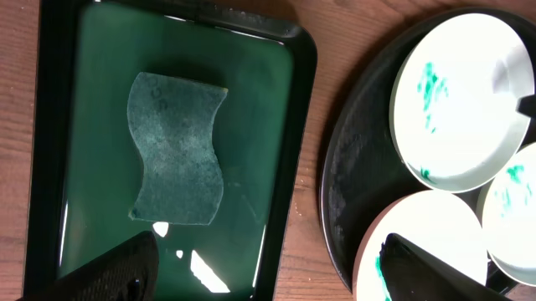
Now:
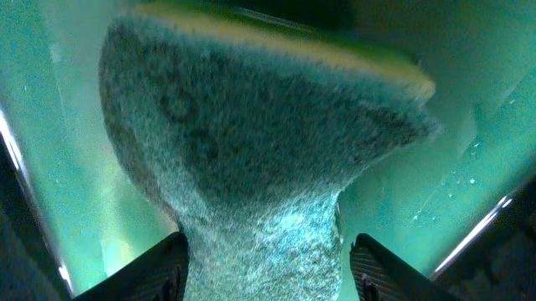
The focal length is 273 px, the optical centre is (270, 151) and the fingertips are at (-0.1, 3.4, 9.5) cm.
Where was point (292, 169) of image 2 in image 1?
[191, 112]
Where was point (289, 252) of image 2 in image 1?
[196, 162]
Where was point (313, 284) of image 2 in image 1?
[207, 183]
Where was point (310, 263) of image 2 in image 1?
[206, 170]
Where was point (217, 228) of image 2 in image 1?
[166, 140]
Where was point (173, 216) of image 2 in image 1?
[144, 148]
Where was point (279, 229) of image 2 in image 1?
[189, 144]
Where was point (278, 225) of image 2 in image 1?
[189, 142]
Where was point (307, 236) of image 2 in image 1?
[202, 154]
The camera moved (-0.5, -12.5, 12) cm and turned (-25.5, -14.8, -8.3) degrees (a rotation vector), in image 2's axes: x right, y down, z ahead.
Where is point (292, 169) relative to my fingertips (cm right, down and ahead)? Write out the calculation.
In image 1: (191, 112)
Lens distortion: small
With the camera's turn undone = (191, 112) rotated by (25.5, 14.8, 8.3) degrees = (274, -34)
Disparity in y = -34 − 169 = -203 px
Pixels from centre = -34 − 151 = -185 px
Depth = (focal length × move down − pixels from centre × move ahead) / disparity = (273 × (-12.5) − (-185) × 12) / (-203) = (-3412.5 − (-2220)) / (-203) = -1192.5 / (-203) = 5.9 cm
Right of the camera = (x − centre x) × depth / focal length = (292 − 270) × 5.9 / 273 = 0.5 cm
Down from the camera = (y − centre y) × depth / focal length = (169 − 151) × 5.9 / 273 = 0.4 cm
Offset = (right, down, depth) − fingertips = (0.5, 0.4, 5.9) − (-0.1, 3.4, 9.5) = (0.6, -3.0, -3.6) cm
Between the fingers? no
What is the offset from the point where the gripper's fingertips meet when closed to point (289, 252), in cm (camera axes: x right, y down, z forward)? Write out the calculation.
In image 1: (196, 162)
Lens distortion: small
With the camera's turn undone = (196, 162) rotated by (25.5, 14.8, 8.3) degrees = (274, 29)
Disparity in y = 29 − 252 = -223 px
Pixels from centre = 29 − 151 = -122 px
Depth = (focal length × move down − pixels from centre × move ahead) / disparity = (273 × (-12.5) − (-122) × 12) / (-223) = (-3412.5 − (-1464)) / (-223) = -1948.5 / (-223) = 8.7 cm
Right of the camera = (x − centre x) × depth / focal length = (289 − 270) × 8.7 / 273 = 0.6 cm
Down from the camera = (y − centre y) × depth / focal length = (252 − 151) × 8.7 / 273 = 3.2 cm
Offset = (right, down, depth) − fingertips = (0.6, 3.2, 8.7) − (-0.1, 3.4, 9.5) = (0.7, -0.2, -0.8) cm
Between the fingers? yes
